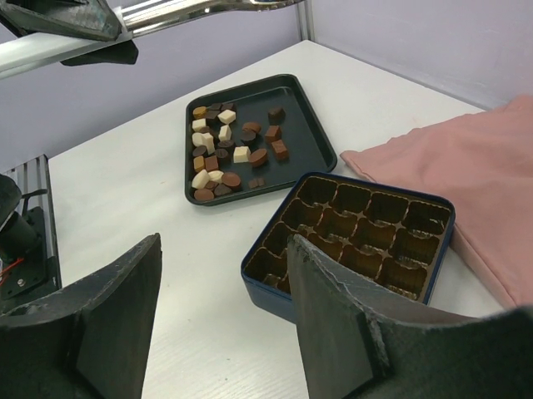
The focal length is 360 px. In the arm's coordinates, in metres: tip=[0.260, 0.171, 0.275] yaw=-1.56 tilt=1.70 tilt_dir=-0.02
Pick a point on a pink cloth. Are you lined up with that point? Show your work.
Pink cloth: pixel (495, 160)
Going straight down, the gripper lands: below the picture
Error right in the picture ≈ 0.287 m
Error up in the picture ≈ 0.256 m
Picture right, in the arm's axes = (cos(yaw), sin(yaw)) = (cos(-1.56), sin(-1.56)) = (0.011, -1.000)
Picture up, in the arm's axes = (-sin(yaw), cos(yaw)) = (1.000, 0.011)
Move = error right * picture right + error up * picture up = 0.287 * (0.011, -1.000) + 0.256 * (1.000, 0.011) = (0.259, -0.284) m
New position = tip + move = (0.260, 0.171) + (0.259, -0.284) = (0.519, -0.113) m
Distance to move = sqrt(0.259^2 + (-0.284)^2) = 0.384 m
Lined up (within 0.02 m)? 0.384 >= 0.02, so no
